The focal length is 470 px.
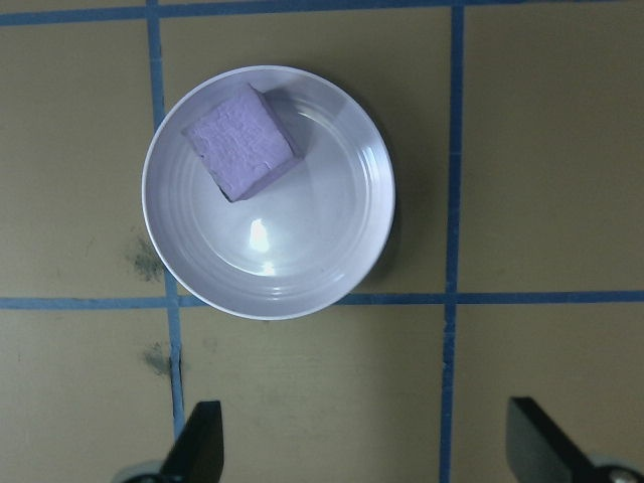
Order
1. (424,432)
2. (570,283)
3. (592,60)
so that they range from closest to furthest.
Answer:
(592,60)
(570,283)
(424,432)

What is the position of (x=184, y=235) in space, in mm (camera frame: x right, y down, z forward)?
(-118, -2, 383)

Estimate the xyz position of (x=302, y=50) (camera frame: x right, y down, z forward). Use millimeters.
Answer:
(-20, -149, 368)

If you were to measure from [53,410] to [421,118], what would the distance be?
418mm

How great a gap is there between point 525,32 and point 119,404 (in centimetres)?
46.6

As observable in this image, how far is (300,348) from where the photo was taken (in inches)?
15.99

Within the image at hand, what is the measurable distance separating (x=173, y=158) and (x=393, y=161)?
17.6cm

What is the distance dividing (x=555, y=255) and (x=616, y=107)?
0.125m

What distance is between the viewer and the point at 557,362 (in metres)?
0.398

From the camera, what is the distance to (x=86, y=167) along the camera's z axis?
390mm

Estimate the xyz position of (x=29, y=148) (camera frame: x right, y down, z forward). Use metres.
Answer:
(-0.251, -0.076, 0.390)

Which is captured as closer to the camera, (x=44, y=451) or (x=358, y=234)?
(x=358, y=234)

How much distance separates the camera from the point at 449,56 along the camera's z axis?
0.364 meters

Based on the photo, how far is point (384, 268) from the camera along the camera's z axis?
0.392 m

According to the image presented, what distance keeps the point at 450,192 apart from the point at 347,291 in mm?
116

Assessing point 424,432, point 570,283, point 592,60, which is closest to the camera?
point 592,60

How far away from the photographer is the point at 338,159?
0.376m

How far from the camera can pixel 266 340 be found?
40.6 cm

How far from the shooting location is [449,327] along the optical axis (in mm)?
397

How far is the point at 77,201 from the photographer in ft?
1.296

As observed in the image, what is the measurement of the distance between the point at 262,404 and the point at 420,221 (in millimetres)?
213

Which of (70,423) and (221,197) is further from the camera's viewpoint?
(70,423)
